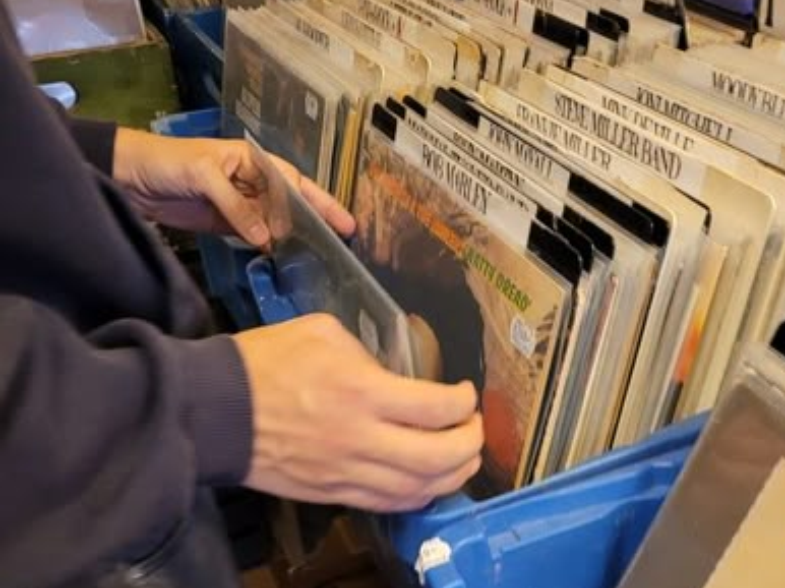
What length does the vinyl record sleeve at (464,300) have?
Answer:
30.8 centimeters.
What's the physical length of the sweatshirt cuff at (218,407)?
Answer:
9.3 centimeters.
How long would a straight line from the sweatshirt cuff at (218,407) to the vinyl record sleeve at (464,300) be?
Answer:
31.8 centimeters.
